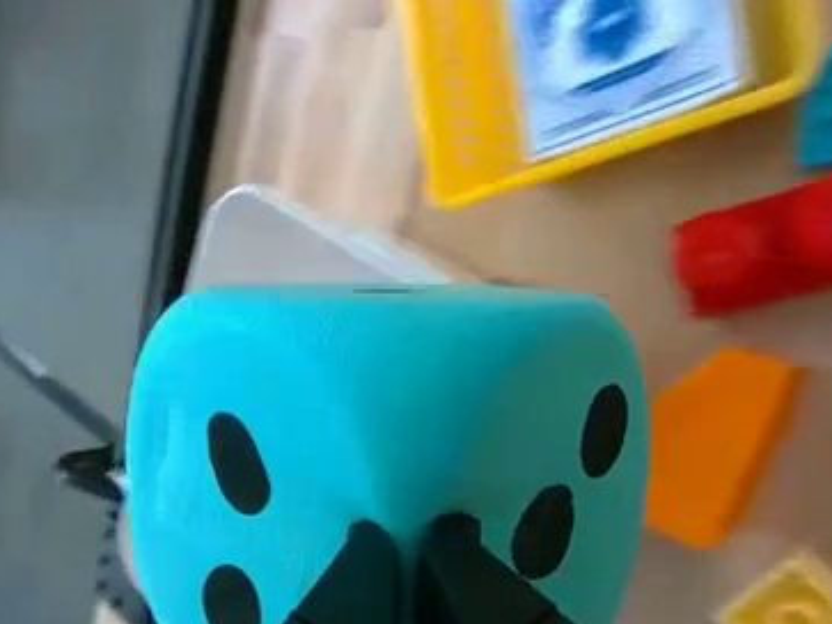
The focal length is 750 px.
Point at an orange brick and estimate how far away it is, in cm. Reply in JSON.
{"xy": [720, 414], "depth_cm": 22.4}
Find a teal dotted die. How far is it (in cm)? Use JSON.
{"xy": [395, 404], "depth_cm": 9.9}
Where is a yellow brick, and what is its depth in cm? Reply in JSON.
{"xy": [803, 620], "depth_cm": 22.5}
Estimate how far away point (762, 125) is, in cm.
23.5
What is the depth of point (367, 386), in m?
0.100
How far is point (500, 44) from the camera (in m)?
0.252
